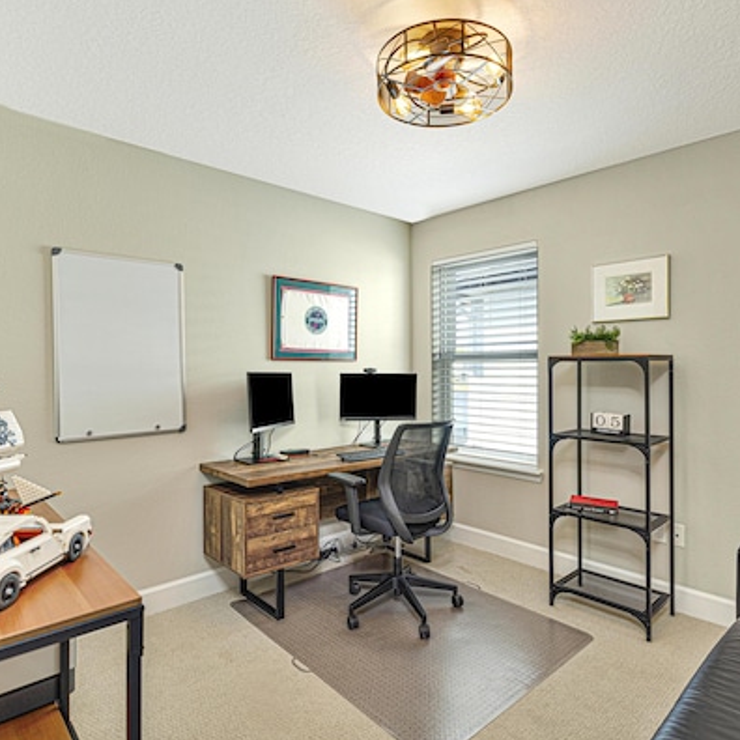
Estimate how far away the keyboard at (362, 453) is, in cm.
332.4
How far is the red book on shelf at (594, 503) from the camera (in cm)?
294.2
